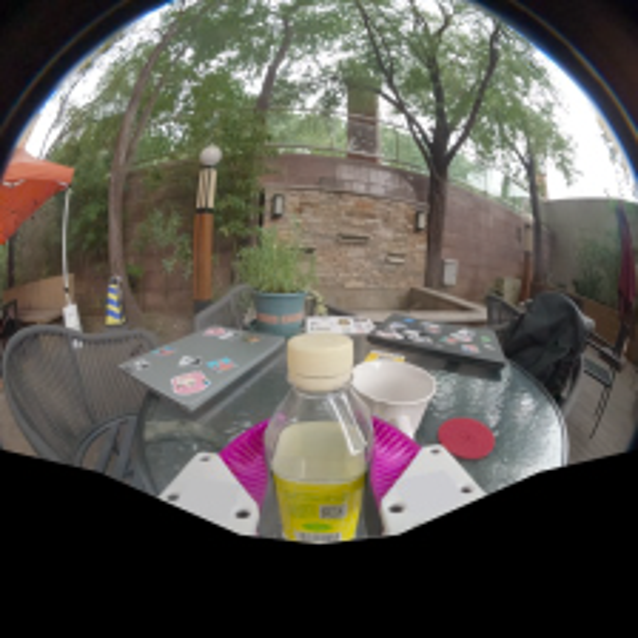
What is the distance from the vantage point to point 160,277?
293.8cm

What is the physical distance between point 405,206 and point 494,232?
196.1 centimetres

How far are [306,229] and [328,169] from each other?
97.2cm

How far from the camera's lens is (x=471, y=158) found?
316.7cm

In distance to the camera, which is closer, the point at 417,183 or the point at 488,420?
the point at 488,420

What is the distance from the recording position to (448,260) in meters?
3.54

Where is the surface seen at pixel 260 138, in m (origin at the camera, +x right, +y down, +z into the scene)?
(-0.712, -2.131, 2.315)

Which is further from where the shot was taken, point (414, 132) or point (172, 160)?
point (414, 132)

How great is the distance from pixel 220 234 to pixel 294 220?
101.2 cm

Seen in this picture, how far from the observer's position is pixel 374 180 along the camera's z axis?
324.4 centimetres

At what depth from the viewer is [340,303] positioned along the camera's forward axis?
141.27 inches

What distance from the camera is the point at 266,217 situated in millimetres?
3137

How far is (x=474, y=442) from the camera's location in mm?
239

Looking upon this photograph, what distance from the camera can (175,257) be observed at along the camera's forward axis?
231.4 cm

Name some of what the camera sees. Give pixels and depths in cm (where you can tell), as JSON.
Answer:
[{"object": "stone wall", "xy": [357, 223], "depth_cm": 335.2}, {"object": "white bowl", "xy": [397, 391]}, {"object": "yellow label", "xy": [320, 508]}, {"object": "round glass desk", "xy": [514, 422]}, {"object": "pale cap", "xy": [323, 360], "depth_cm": 9.0}, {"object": "clear plastic bottle", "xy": [320, 451]}]

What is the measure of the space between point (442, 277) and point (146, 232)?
14.307 ft

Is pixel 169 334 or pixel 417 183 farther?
pixel 417 183

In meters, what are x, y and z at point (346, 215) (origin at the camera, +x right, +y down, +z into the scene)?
(0.359, -1.447, 3.297)
